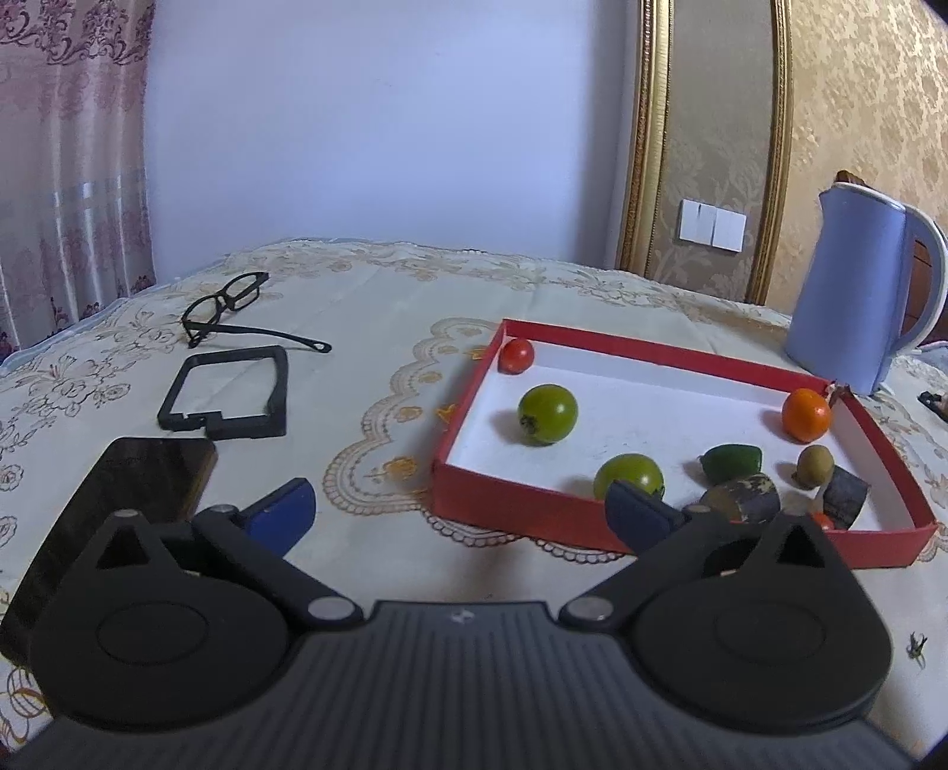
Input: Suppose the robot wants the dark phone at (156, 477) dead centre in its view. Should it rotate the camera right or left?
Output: left
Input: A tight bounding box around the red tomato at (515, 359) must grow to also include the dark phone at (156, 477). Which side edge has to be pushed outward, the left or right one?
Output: left
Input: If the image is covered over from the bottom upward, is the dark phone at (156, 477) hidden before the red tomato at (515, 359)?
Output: yes
